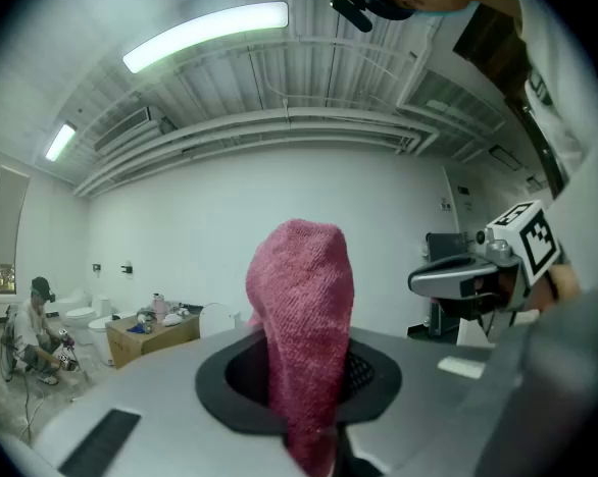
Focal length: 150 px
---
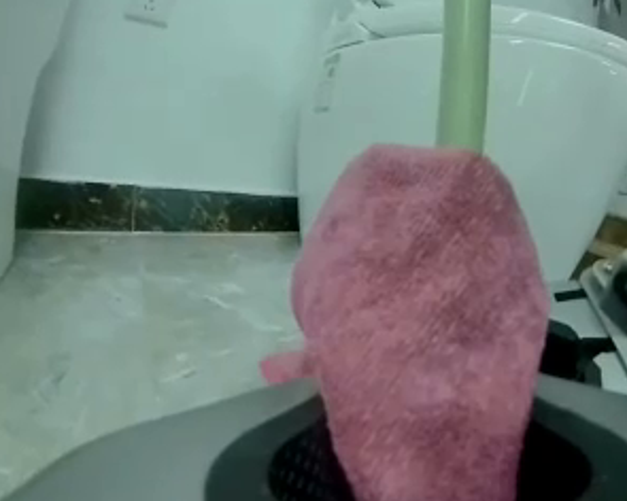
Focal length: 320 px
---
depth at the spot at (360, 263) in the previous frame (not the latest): 1.46 metres.
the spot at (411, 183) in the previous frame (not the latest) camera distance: 1.59 metres.
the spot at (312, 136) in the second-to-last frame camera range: 1.51 metres.
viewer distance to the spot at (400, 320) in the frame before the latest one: 1.36 metres.
